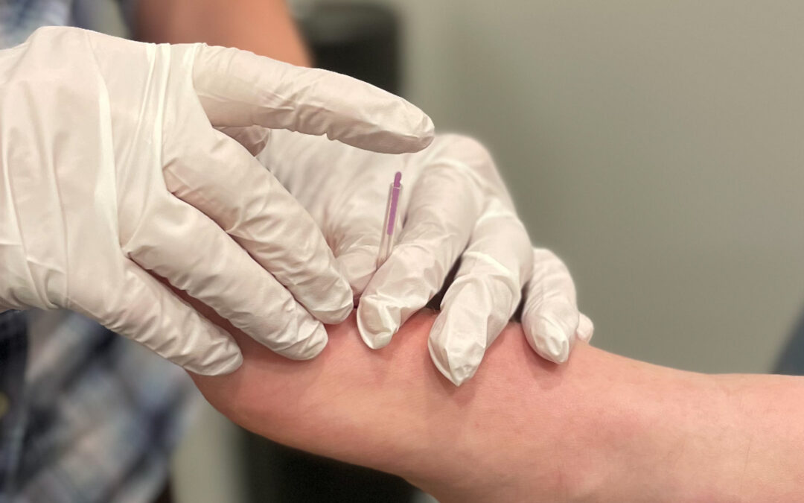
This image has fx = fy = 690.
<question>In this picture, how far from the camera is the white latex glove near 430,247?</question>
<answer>21.0 centimeters.</answer>
